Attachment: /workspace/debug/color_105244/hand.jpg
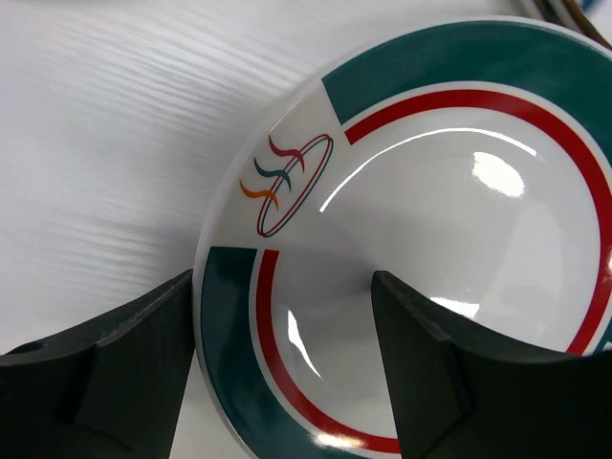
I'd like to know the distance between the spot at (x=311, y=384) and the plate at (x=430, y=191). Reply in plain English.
I'd say 9.0 cm.
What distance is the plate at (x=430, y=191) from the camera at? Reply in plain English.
It's 14.1 cm away.
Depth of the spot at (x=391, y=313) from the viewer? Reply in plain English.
About 12.0 cm from the camera.
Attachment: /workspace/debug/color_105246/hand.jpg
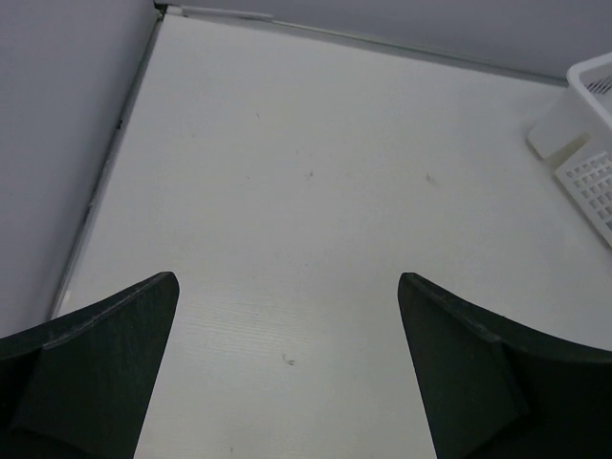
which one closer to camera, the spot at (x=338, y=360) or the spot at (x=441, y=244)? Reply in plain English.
The nearer one is the spot at (x=338, y=360).
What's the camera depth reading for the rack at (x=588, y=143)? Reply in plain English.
Approximately 53.4 cm.
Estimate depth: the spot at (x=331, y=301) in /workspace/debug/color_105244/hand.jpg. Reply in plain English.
14.7 cm, roughly.
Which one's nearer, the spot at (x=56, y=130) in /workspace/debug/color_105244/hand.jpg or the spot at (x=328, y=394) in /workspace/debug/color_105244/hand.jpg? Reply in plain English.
Pretty sure it's the spot at (x=56, y=130) in /workspace/debug/color_105244/hand.jpg.
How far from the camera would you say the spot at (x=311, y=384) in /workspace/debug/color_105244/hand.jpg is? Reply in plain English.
That's 15.2 cm.
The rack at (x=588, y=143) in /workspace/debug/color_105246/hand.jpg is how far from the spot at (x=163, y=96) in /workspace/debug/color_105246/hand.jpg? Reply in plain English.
Somewhere around 64.3 cm.
